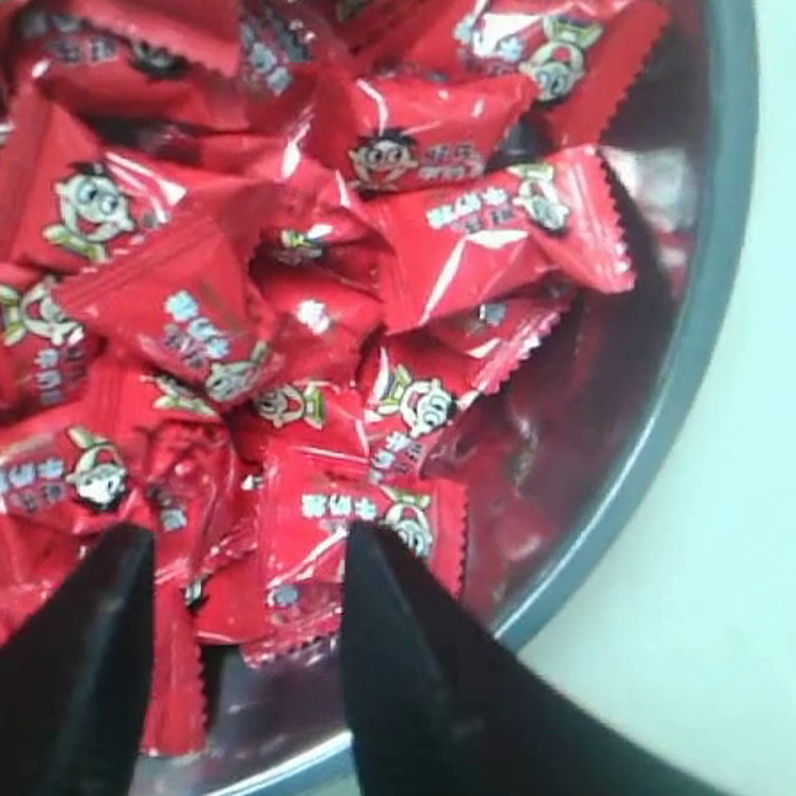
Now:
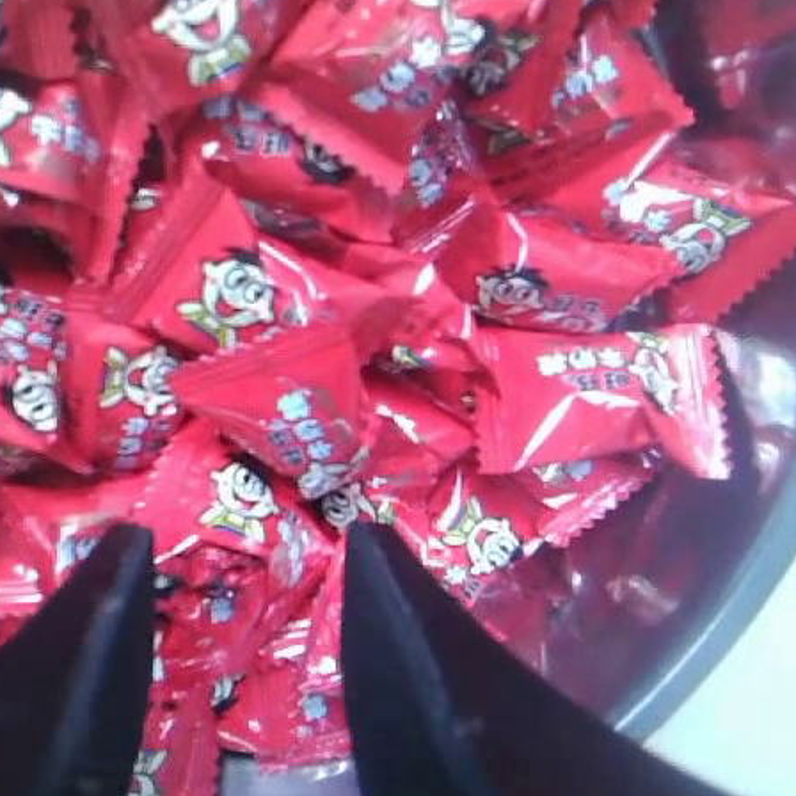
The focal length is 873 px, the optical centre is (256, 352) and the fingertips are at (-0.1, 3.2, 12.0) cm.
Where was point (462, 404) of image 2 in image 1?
[369, 277]
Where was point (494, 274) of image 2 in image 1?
[362, 144]
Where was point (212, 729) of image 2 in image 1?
[189, 629]
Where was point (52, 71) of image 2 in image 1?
out of view
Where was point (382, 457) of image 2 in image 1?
[301, 344]
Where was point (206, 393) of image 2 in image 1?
[92, 310]
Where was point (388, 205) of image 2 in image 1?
[235, 91]
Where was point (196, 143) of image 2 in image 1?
[25, 66]
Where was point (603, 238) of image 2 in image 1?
[462, 81]
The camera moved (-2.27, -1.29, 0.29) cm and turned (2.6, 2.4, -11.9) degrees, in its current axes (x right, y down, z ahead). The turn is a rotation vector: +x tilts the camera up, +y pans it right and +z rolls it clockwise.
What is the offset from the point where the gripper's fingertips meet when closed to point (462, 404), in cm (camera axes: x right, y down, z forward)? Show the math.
Same point in image 1: (369, 277)
Lens distortion: small
Corrected for the turn = (369, 277) rotated by (-2.6, -2.4, 11.9) degrees = (341, 338)
Shift in x = 341 − 462 = -121 px
Pixels from centre = 341 − 256 = 85 px
Depth = (focal length × move right − pixels from centre × move ahead) ÷ shift = (873 × (-2.27) − 85 × 0.29) ÷ (-121) = (-1981.71 − 24.65) ÷ (-121) = -2006.36 ÷ (-121) = 16.6 cm
Right of the camera = (x − centre x) × depth ÷ focal length = (462 − 256) × 16.6 ÷ 873 = 3.9 cm
Down from the camera = (y − centre y) × depth ÷ focal length = (404 − 352) × 16.6 ÷ 873 = 1.0 cm
From the fingertips = (right, down, depth) − fingertips = (3.9, 1.0, 16.6) − (-0.1, 3.2, 12.0) = (4.0, -2.2, 4.6) cm
Would closing now pinch that exact spot? no
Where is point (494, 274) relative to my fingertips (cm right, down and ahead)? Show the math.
Same point in image 1: (362, 144)
Lens distortion: small
Corrected for the turn = (362, 144) rotated by (-2.6, -2.4, 11.9) degrees = (360, 208)
Shift in x = 360 − 494 = -134 px
Pixels from centre = 360 − 256 = 104 px
Depth = (focal length × move right − pixels from centre × move ahead) ÷ shift = (873 × (-2.27) − 104 × 0.29) ÷ (-134) = (-1981.71 − 30.16) ÷ (-134) = -2011.87 ÷ (-134) = 15.0 cm
Right of the camera = (x − centre x) × depth ÷ focal length = (494 − 256) × 15.0 ÷ 873 = 4.1 cm
Down from the camera = (y − centre y) × depth ÷ focal length = (274 − 352) × 15.0 ÷ 873 = -1.3 cm
From the fingertips = (right, down, depth) − fingertips = (4.1, -1.3, 15.0) − (-0.1, 3.2, 12.0) = (4.2, -4.5, 3.0) cm
Would closing now pinch that exact spot? no
